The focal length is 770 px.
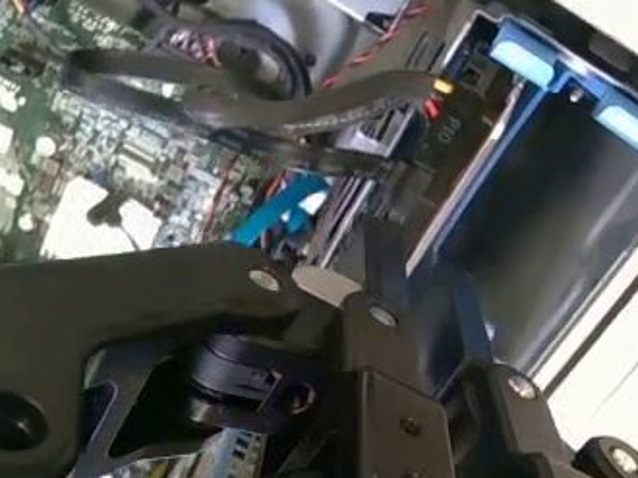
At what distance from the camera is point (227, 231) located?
36.8 cm

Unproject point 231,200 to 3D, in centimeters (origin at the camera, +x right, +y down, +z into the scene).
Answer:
(-4.0, -1.7, 36.3)

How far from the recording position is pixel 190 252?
0.359 feet

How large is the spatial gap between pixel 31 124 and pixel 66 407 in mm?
314

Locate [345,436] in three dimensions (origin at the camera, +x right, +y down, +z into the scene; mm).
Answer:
(3, 23, 89)

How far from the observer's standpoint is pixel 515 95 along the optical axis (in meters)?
0.21

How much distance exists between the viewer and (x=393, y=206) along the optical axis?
218 millimetres

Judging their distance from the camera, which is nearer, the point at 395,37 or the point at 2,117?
the point at 395,37

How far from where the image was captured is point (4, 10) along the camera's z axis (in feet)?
1.14

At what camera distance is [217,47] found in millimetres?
338

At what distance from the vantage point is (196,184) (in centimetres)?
36.3

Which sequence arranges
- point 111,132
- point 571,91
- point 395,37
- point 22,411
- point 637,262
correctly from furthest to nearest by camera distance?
point 111,132, point 395,37, point 571,91, point 637,262, point 22,411

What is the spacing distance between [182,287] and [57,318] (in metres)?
0.02

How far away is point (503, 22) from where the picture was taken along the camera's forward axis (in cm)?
19.2

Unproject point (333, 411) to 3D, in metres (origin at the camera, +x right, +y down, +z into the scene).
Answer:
(0.002, 0.022, 0.097)

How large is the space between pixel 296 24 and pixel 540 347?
0.19 meters

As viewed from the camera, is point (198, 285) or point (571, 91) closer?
point (198, 285)

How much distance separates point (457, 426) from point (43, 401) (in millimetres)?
68

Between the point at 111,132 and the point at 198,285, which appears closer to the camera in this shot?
the point at 198,285

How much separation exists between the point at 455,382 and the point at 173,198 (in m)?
0.26

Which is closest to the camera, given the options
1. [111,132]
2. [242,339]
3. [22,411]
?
[22,411]

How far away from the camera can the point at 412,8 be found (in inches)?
9.73

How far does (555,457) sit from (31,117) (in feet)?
1.03
